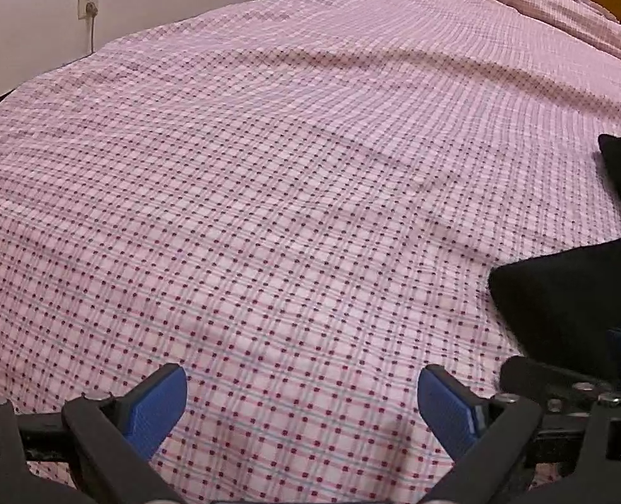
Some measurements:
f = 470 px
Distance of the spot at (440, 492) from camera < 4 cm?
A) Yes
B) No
B
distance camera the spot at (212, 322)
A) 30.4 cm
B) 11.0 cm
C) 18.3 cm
C
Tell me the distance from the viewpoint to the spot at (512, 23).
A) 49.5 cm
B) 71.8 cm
B
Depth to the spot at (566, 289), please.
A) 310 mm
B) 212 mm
B
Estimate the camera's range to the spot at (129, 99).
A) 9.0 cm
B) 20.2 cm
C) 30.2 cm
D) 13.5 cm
C
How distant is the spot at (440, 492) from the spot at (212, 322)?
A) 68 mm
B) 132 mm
B
